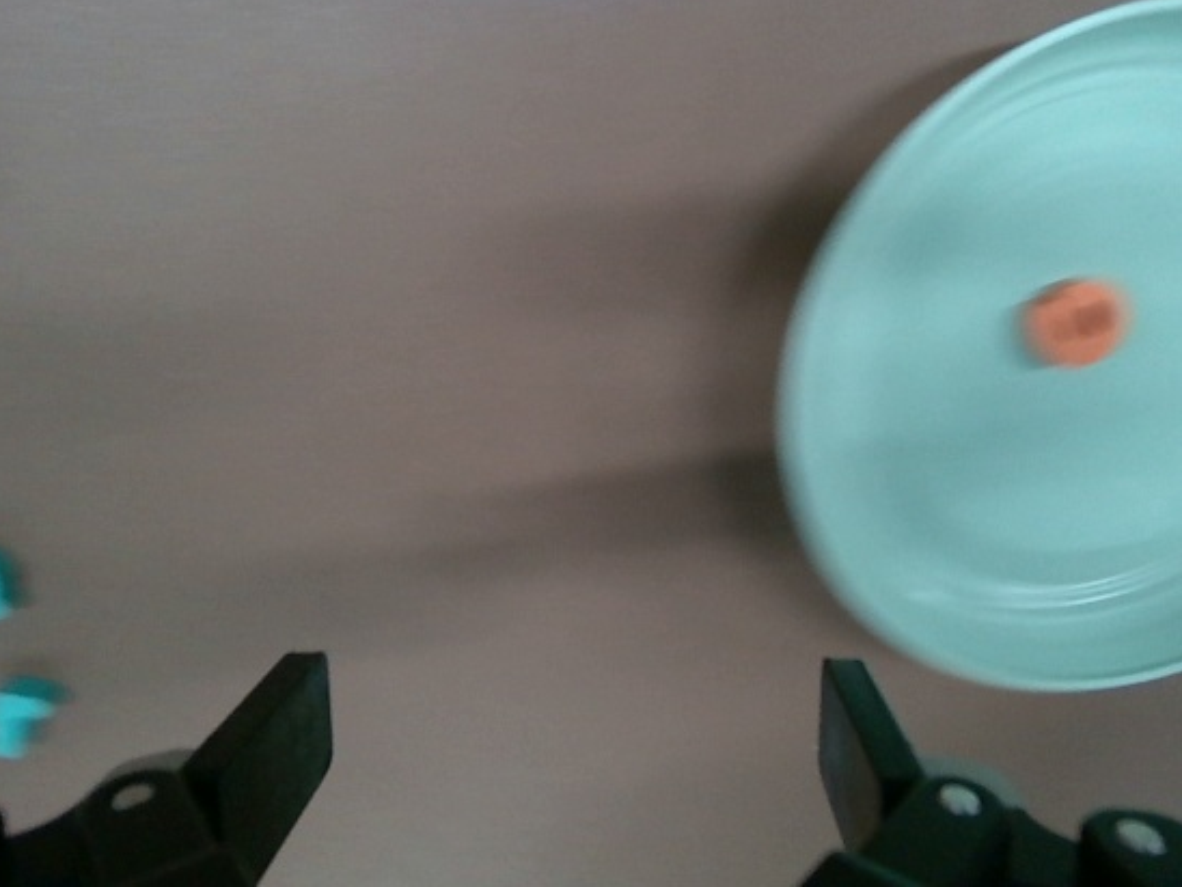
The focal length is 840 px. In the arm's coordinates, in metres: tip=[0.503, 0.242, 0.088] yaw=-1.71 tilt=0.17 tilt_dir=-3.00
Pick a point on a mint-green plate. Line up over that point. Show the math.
Mint-green plate: pixel (1036, 525)
Spot straight below the gripper: (583, 483)
Error right in the picture ≈ 0.142 m
Error up in the picture ≈ -0.017 m
Picture right, in the arm's axes = (cos(yaw), sin(yaw)) = (cos(-1.71), sin(-1.71)) = (-0.139, -0.990)
Picture up, in the arm's axes = (-sin(yaw), cos(yaw)) = (0.990, -0.139)
Move = error right × picture right + error up × picture up = 0.142 × (-0.139, -0.990) + (-0.017) × (0.990, -0.139) = (-0.037, -0.138) m
Target = tip + move = (0.503, 0.242) + (-0.037, -0.138) = (0.466, 0.104) m
Distance to move = √((-0.037)² + (-0.138)²) = 0.143 m
Lined up before the move (within 0.02 m)? 0.143 ≥ 0.02, so no
